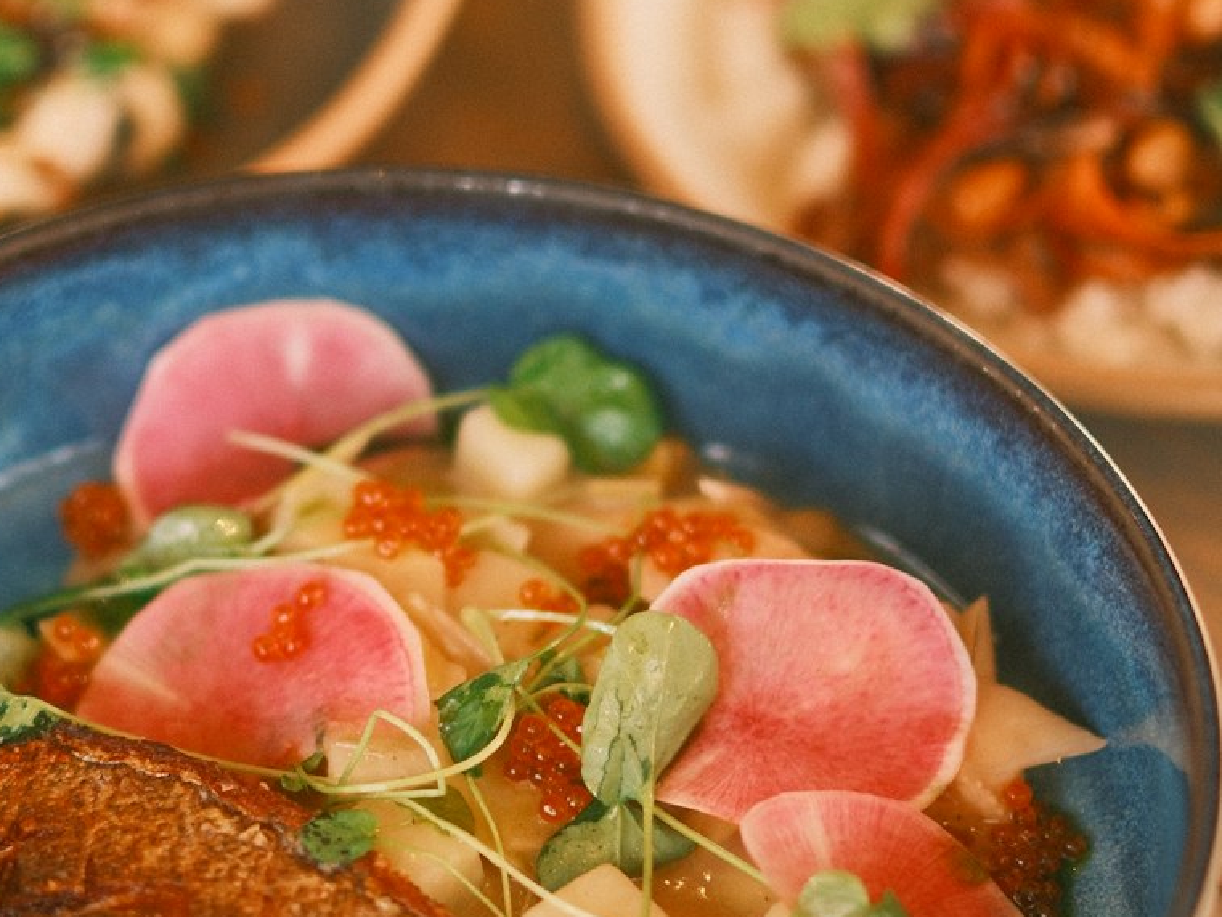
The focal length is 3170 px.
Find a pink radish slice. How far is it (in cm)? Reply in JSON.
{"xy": [252, 688], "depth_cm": 42.3}
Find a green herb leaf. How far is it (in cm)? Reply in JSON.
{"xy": [644, 702], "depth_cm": 40.2}
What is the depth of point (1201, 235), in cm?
51.5
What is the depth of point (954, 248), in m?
0.529
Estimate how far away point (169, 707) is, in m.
0.425
